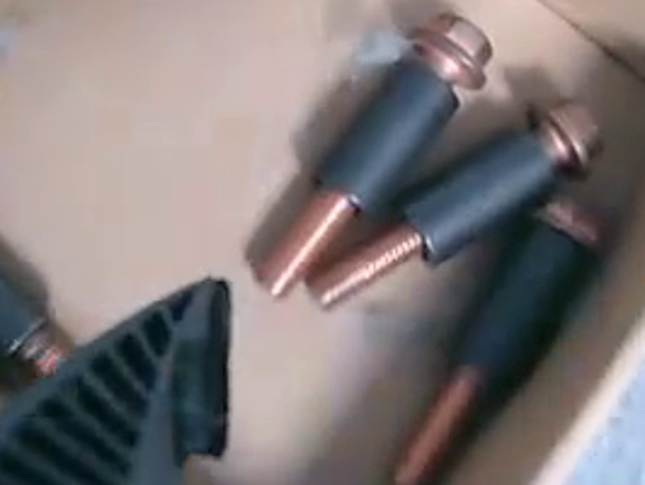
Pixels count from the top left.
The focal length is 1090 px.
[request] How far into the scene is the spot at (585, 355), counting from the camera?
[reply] 22.5cm
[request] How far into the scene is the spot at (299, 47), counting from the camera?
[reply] 26.6cm
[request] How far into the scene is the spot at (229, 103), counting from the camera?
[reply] 26.4cm
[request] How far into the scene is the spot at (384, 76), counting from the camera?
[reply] 25.7cm
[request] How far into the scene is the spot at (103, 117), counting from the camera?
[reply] 26.0cm
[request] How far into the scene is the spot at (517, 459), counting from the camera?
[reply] 22.1cm
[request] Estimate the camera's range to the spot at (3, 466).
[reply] 9.7cm
